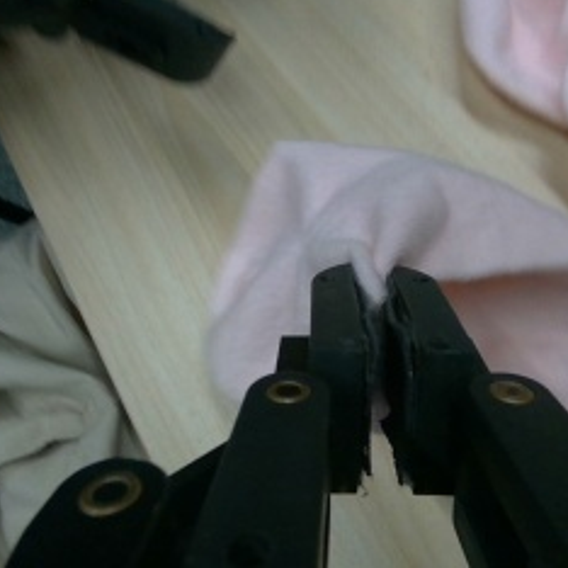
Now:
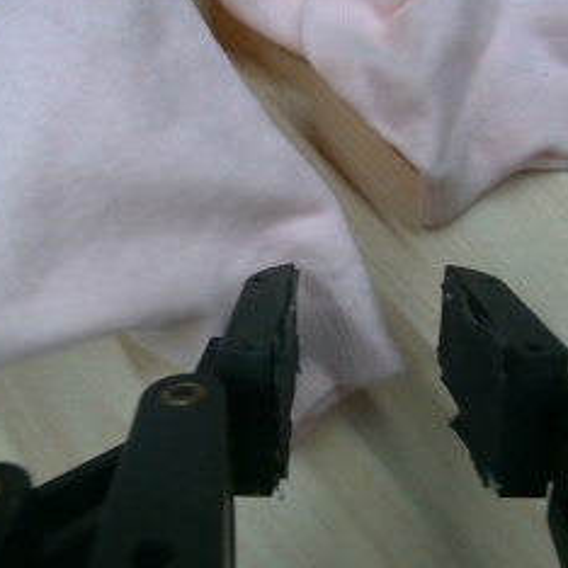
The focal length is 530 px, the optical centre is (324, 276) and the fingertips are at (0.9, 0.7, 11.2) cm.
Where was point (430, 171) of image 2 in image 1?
out of view
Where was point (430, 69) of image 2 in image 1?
out of view
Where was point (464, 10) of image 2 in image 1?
out of view
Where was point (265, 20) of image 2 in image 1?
[522, 93]
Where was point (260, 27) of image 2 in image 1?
[519, 98]
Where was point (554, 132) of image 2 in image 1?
out of view
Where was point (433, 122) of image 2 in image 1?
out of view
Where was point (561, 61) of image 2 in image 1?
out of view
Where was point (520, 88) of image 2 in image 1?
out of view
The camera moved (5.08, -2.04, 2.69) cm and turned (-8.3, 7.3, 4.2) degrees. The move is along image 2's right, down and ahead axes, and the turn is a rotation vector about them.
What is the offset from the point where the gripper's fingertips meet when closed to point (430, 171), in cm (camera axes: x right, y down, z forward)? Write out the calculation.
Match in image 1: out of view, so can't triangulate
Depth by eye ≈ 11.1 cm
Right of the camera = (x - centre x) · depth / focal length = (430 - 324) · 11.1 / 530 = 2.2 cm
Down from the camera = (y - centre y) · depth / focal length = (171 - 276) · 11.1 / 530 = -2.2 cm
Offset = (right, down, depth) - fingertips = (2.2, -2.2, 11.1) - (0.9, 0.7, 11.2) = (1.3, -2.9, -0.1) cm
Would closing now pinch that exact spot? no
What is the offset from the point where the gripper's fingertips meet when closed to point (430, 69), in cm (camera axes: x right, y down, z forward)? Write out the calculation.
Match in image 1: out of view, so can't triangulate
Depth by eye ≈ 10.8 cm
Right of the camera = (x - centre x) · depth / focal length = (430 - 324) · 10.8 / 530 = 2.2 cm
Down from the camera = (y - centre y) · depth / focal length = (69 - 276) · 10.8 / 530 = -4.2 cm
Offset = (right, down, depth) - fingertips = (2.2, -4.2, 10.8) - (0.9, 0.7, 11.2) = (1.3, -4.9, -0.4) cm
Would closing now pinch that exact spot? no
